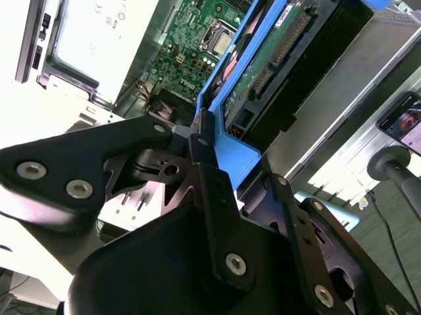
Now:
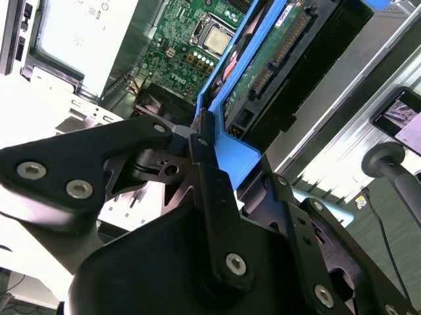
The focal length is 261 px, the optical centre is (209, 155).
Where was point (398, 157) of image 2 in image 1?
[404, 161]
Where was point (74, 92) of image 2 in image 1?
[88, 100]
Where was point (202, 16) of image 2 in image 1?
[212, 22]
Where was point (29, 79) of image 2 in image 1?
[45, 87]
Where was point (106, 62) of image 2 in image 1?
[121, 69]
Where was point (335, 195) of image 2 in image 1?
[340, 198]
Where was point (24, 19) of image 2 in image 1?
[42, 29]
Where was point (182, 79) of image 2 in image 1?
[191, 84]
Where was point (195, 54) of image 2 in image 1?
[204, 59]
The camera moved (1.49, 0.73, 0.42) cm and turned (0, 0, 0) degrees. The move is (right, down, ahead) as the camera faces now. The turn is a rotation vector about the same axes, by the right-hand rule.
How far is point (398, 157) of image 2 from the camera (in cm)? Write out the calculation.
Match in image 1: (404, 161)
Lens distortion: small
Corrected for the turn = (404, 161) rotated by (0, 0, 0) degrees = (404, 161)
Disparity in x = 404 - 398 = 6 px, too small to triangulate
Depth ≈ 50.8 cm
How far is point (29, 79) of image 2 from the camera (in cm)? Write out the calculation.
Match in image 1: (45, 87)
Lens distortion: small
Corrected for the turn = (45, 87) rotated by (0, 0, 0) degrees = (45, 87)
Disparity in x = 45 - 29 = 16 px
Pixels from centre = 45 - 209 = -164 px
Depth = (focal length × move right - pixels from centre × move ahead) / disparity = (261 × 1.49 - (-164) × 0.42) / 16 = (388.89 - (-68.88)) / 16 = 457.77 / 16 = 28.6 cm
